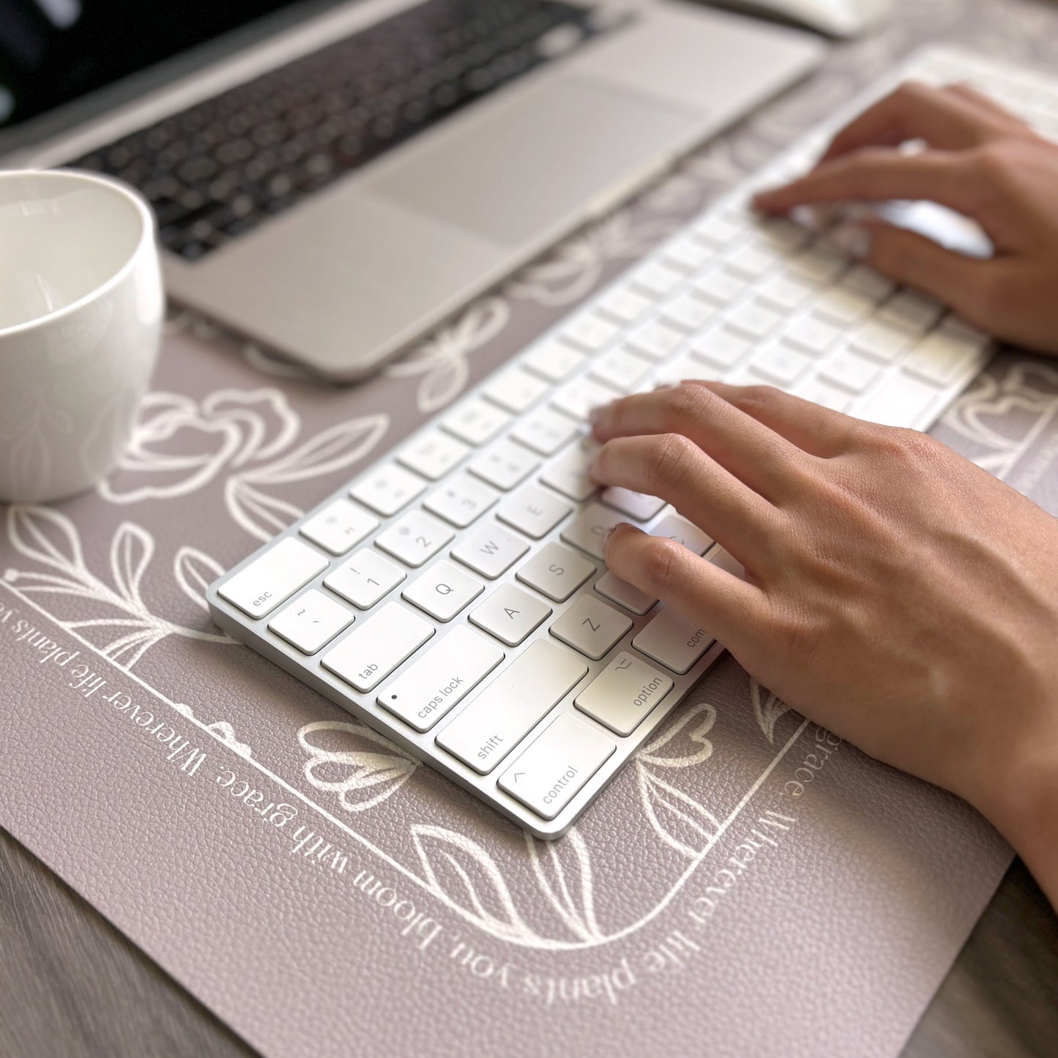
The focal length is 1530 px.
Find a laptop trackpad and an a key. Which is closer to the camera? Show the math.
Laptop trackpad: at (532, 159), depth: about 51.4 cm
A key: at (511, 705), depth: about 36.2 cm
Compare the depths: 36.2 < 51.4
Closer: a key
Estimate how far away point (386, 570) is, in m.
0.387
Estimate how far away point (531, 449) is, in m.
0.417
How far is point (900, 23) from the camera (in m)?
0.607
